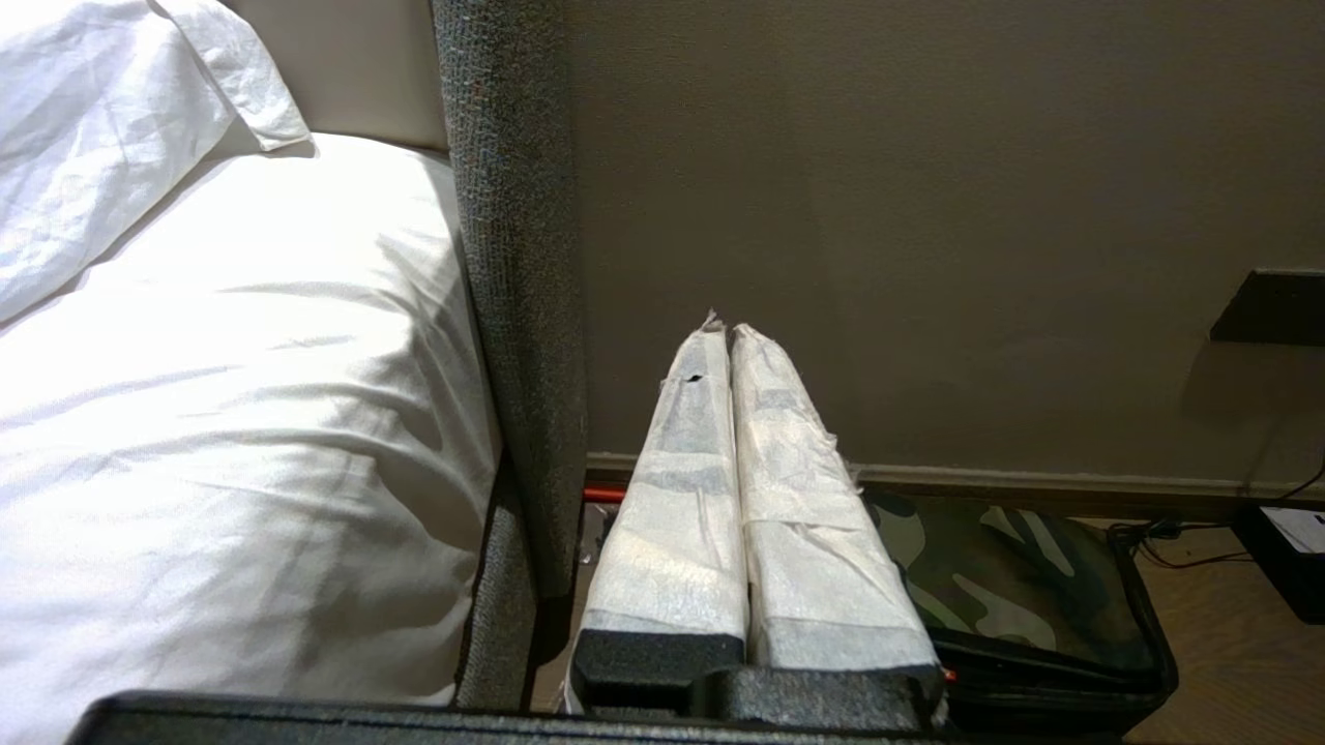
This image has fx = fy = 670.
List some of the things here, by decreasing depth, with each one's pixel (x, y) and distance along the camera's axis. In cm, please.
black cable: [1140, 537], 96.0 cm
camouflage bag: [1041, 622], 66.7 cm
white pillow: [109, 105], 38.1 cm
white bed: [253, 446], 28.8 cm

